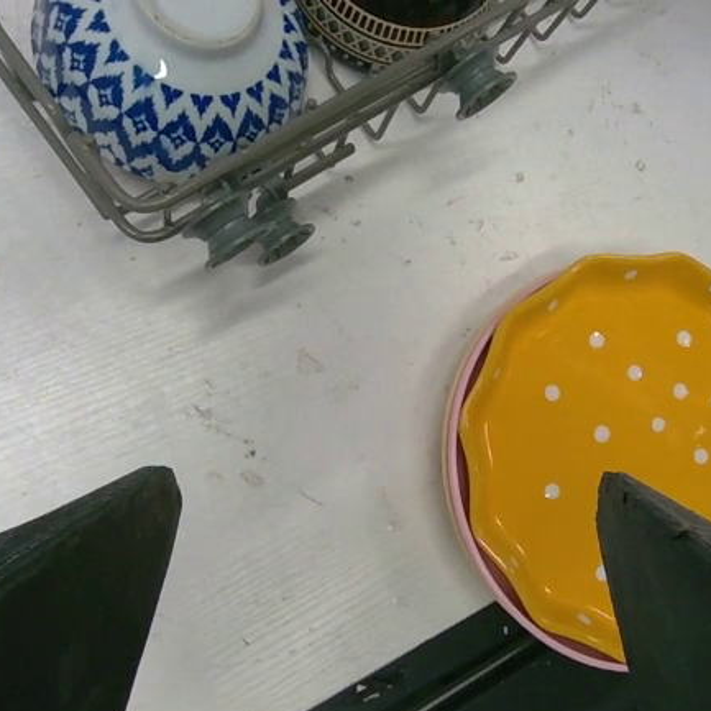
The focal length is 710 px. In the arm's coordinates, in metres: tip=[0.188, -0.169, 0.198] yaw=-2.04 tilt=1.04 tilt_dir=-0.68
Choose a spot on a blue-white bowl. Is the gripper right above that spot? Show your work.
Blue-white bowl: at (174, 74)
Going straight down, the gripper lands at: (269, 483)
Error right in the image: about -0.049 m
Error up in the image: about 0.154 m
Image right, in the arm's axes = (cos(yaw), sin(yaw)) = (cos(-2.04), sin(-2.04)) = (-0.452, -0.892)
Image up, in the arm's axes = (-sin(yaw), cos(yaw)) = (0.892, -0.452)
Move = error right * image right + error up * image up = -0.049 * (-0.452, -0.892) + 0.154 * (0.892, -0.452) = (0.160, -0.026) m
New position = tip + move = (0.188, -0.169) + (0.160, -0.026) = (0.348, -0.195) m
Length of the move = sqrt(0.160^2 + (-0.026)^2) = 0.162 m
Lined up (within 0.02 m)? 0.162 >= 0.02, so no
